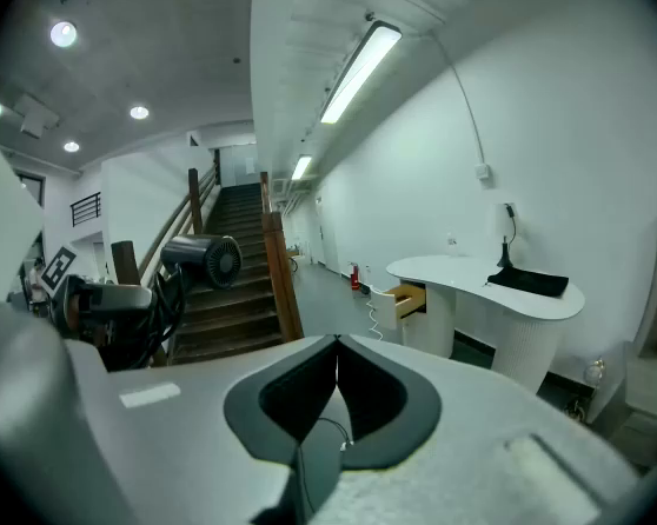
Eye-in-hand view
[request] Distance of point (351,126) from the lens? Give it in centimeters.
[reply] ~209.6 cm.
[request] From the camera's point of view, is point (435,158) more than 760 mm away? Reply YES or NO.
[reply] YES.
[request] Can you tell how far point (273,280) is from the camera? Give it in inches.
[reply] ~55.5 in.
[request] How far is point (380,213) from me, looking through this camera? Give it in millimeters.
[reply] ~2014 mm.
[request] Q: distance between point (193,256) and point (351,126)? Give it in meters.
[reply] ~2.742 m.
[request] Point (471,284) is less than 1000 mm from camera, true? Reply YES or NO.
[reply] YES.
